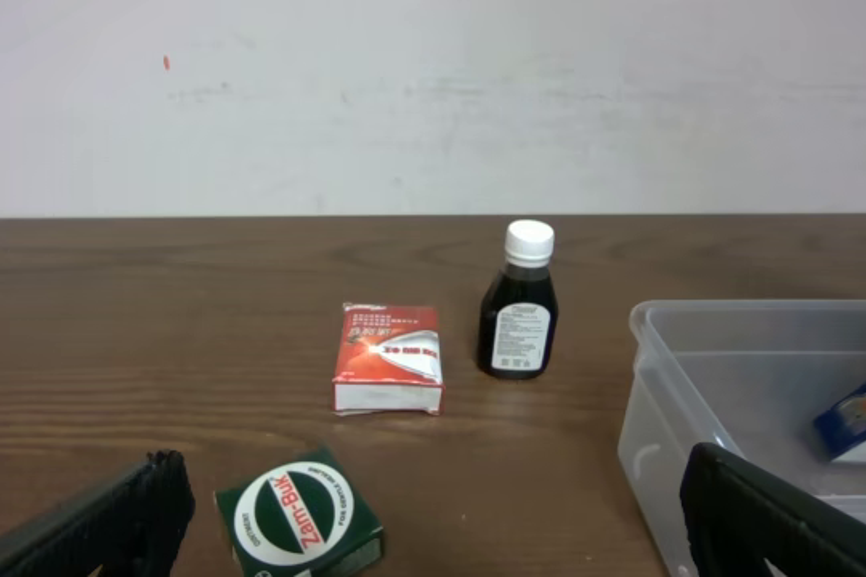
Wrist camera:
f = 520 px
the container at (746, 363) lateral position vs fingertips: 179 millimeters to the right
the green box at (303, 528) target offset from the fingertips: 55 millimeters to the left, 132 millimeters down, 96 millimeters forward
the white cap side relative to gripper (left/right): right
the small dark bottle side relative to gripper (left/right): right
the small dark bottle observed depth: 341 millimeters
jaw tips to the container at (746, 363) forward along the gripper's pointing direction: 169 millimeters
the white cap distance along gripper axis: 239 millimeters
